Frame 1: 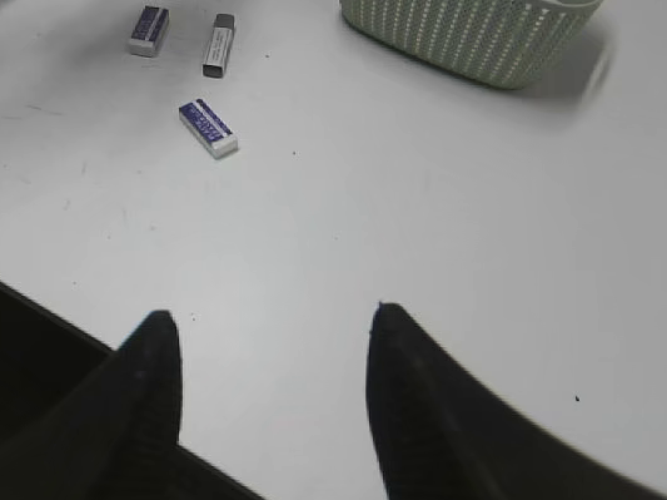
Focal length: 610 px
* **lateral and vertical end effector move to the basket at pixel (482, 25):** 6.0 inches to the right, 0.9 inches up
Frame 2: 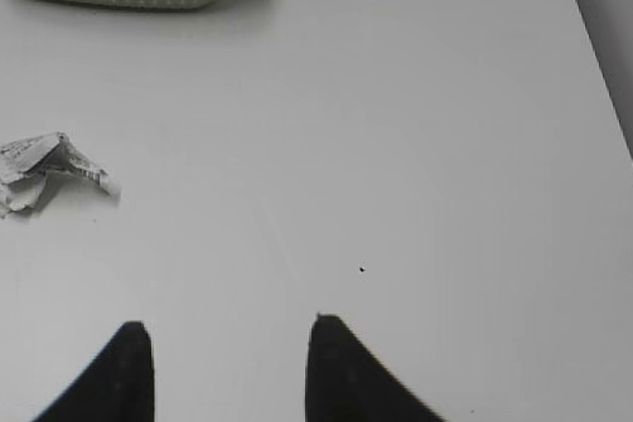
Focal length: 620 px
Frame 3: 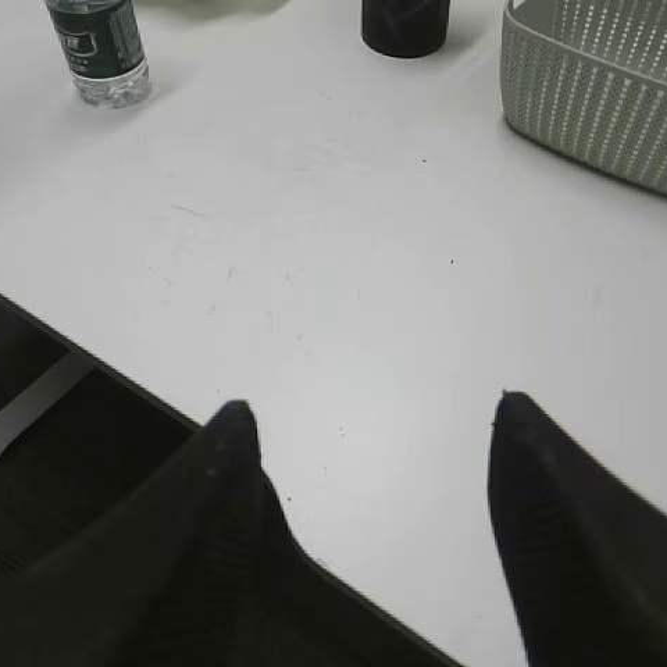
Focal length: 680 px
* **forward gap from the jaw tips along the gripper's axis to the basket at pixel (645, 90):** 13.7 inches
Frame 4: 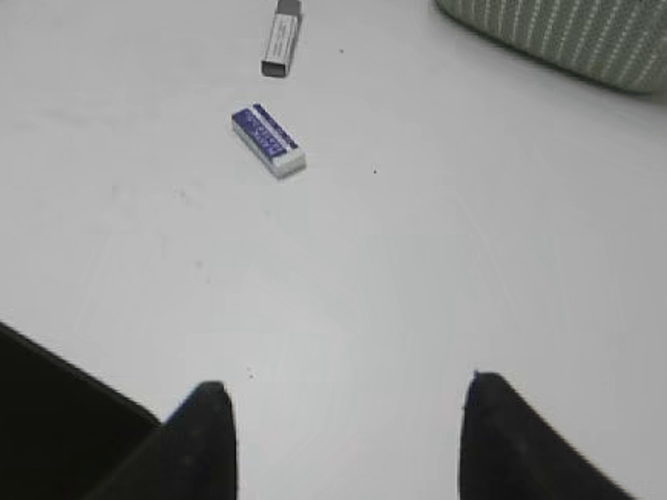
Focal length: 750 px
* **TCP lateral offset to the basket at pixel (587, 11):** 5.6 inches to the right
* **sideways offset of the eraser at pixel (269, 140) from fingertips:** 1.6 inches to the left
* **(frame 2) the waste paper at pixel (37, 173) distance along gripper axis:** 10.0 inches
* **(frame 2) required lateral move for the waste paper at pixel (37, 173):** left
